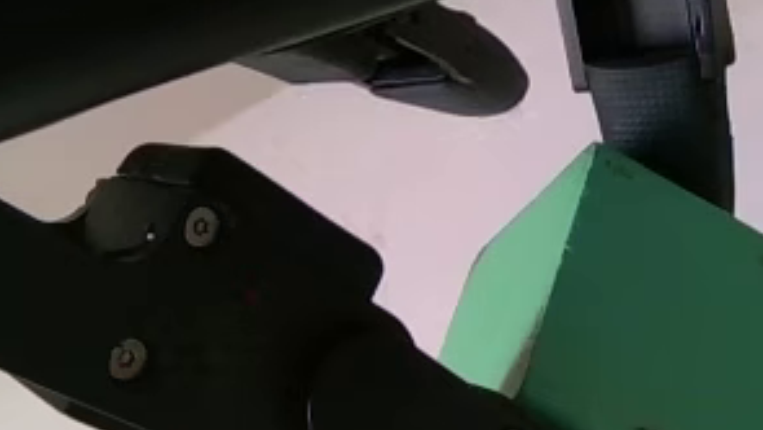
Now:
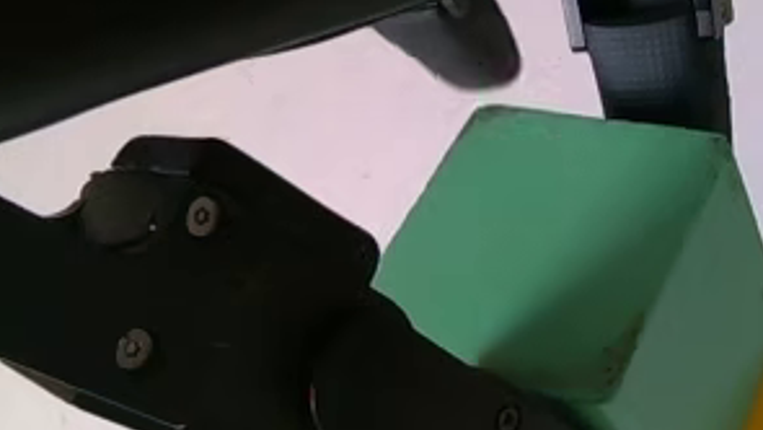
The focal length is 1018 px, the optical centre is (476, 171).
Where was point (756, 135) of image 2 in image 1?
out of view
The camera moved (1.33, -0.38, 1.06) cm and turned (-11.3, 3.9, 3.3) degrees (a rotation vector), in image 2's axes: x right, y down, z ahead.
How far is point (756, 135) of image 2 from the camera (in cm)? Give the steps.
Same point in image 1: out of view, so can't triangulate
Depth by eye ≈ 33.1 cm
